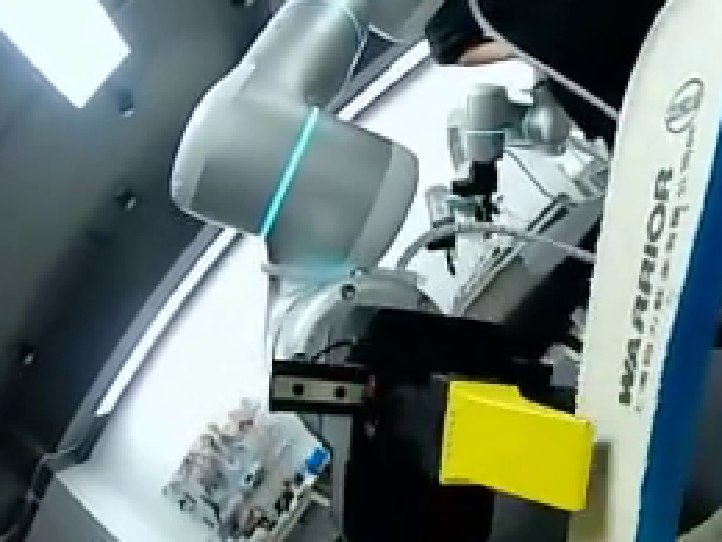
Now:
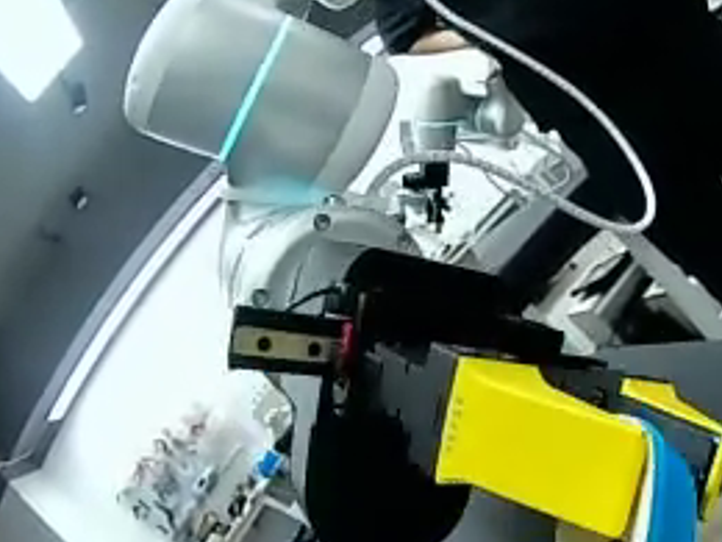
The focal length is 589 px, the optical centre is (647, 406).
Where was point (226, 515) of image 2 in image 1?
[272, 510]
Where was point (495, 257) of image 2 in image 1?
[541, 264]
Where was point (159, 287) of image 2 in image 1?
[208, 286]
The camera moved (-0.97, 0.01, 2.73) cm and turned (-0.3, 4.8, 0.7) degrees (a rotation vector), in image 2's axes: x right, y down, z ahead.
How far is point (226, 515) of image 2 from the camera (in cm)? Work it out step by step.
Same point in image 1: (272, 510)
Lens distortion: too large to triangulate
Depth by eye ~ 378.4 cm
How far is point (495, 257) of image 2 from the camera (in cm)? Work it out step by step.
Same point in image 1: (541, 264)
Lens distortion: too large to triangulate
Depth by eye ~ 131.0 cm
